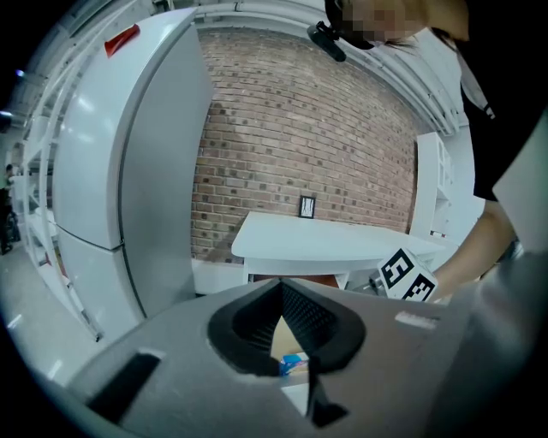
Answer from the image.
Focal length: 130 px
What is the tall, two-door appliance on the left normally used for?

It is normally used for keeping food and drinks cold.

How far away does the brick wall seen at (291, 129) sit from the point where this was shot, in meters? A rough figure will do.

0.77 metres

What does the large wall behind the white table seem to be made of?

Brick

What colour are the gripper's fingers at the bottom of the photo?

Black

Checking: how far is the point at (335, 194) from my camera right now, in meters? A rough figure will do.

0.90 metres

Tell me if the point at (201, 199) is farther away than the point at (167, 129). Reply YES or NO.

YES

